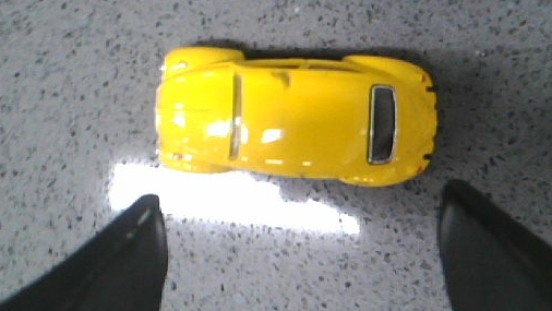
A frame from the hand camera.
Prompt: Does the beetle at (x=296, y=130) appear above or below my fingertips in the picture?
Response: Above.

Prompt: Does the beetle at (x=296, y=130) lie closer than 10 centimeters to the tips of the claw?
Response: Yes.

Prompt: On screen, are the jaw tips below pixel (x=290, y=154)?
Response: Yes.

